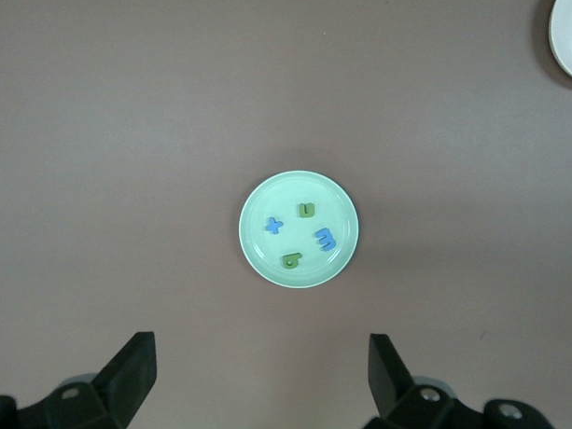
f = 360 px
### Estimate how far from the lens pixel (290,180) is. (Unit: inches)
24.0

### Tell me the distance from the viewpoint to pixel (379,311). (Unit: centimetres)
64.9

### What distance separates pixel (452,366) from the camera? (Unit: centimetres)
66.3

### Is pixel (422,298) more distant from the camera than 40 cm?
Yes

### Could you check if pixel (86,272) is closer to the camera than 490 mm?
No

